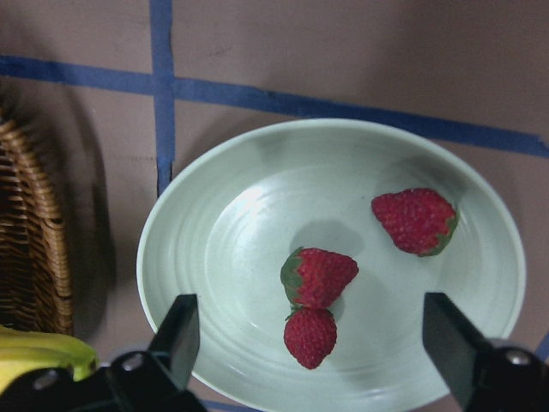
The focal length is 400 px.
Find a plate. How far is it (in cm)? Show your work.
Position in the image: (285, 186)
Edges: (137, 265), (524, 265)
Size in pixels = 524 - 137 = 387 px
Actual size ≈ 18.6 cm
Distance = focal length × actual size / size in pixels = 400 × 18.6 / 387 = 19.2 cm
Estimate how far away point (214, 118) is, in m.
0.189
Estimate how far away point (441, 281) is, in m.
0.217
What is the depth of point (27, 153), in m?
0.166
